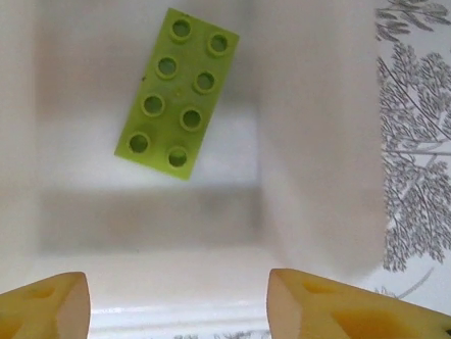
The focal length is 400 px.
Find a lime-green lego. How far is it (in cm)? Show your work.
Location: (176, 93)
Endpoints: (151, 168), (204, 22)
Apparent size = sqrt((204 - 151)^2 + (168 - 22)^2) = 155 px
Physical size ≈ 6.2 cm
Depth = focal length * physical size / apparent size = 400 * 6.2 / 155 = 16.0 cm
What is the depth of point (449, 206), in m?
0.193
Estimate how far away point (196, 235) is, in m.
0.180
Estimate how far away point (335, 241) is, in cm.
11.1
